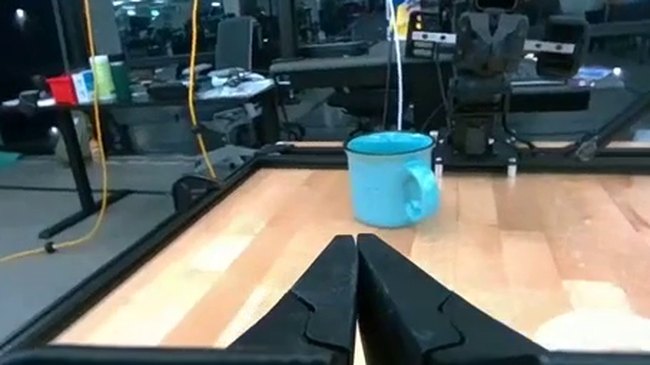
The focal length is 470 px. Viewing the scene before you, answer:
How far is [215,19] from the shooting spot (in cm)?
349.4

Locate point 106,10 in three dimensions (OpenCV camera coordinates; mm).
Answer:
(-1762, -1384, 3622)

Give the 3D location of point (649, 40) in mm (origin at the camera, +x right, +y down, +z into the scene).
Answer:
(1955, -857, 2873)

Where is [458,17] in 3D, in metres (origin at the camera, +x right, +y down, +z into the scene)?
(0.153, -0.190, 0.541)

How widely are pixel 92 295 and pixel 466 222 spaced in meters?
0.420

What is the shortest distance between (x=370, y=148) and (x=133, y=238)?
84.86 inches

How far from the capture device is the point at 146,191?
118.98 inches

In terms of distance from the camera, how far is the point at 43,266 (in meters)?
2.185

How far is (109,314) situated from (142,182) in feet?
9.448

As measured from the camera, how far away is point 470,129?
0.721m

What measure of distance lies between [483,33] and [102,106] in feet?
6.619

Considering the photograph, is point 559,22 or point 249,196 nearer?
point 559,22

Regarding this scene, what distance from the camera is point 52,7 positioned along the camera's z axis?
3520mm

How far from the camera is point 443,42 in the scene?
0.540m

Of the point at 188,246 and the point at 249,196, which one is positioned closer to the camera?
the point at 188,246

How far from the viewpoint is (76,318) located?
0.415 meters

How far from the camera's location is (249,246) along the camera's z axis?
0.540 metres

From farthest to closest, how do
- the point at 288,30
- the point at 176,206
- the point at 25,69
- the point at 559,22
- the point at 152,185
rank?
the point at 25,69
the point at 152,185
the point at 288,30
the point at 176,206
the point at 559,22

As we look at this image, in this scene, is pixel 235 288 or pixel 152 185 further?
pixel 152 185

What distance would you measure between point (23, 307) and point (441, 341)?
7.470ft

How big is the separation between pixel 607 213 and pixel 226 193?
0.503 meters

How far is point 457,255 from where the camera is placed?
1.618 ft

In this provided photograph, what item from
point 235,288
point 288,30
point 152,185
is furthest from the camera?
point 152,185
